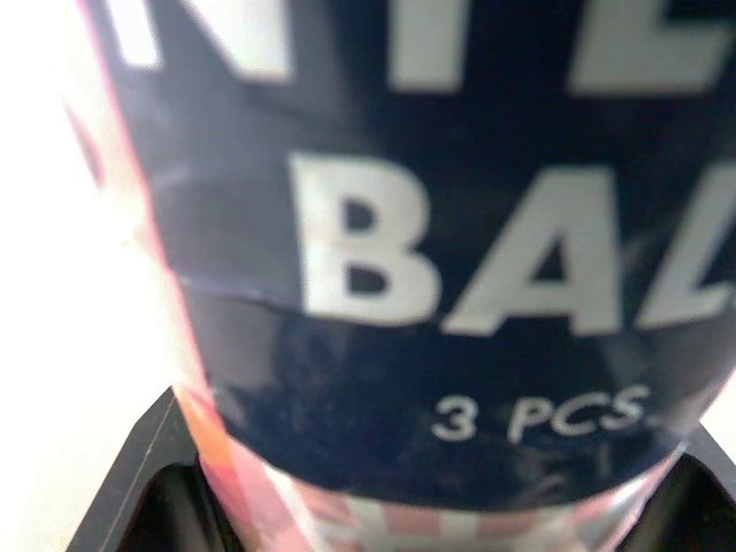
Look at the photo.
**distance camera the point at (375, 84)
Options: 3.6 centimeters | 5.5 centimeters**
3.6 centimeters

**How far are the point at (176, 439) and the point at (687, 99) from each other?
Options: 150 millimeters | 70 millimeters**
70 millimeters

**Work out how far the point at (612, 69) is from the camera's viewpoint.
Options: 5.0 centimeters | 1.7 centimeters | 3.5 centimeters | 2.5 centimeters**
3.5 centimeters

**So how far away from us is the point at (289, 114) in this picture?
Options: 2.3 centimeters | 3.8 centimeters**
3.8 centimeters

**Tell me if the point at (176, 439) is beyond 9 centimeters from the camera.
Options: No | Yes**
No

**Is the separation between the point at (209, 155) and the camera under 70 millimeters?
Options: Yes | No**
Yes

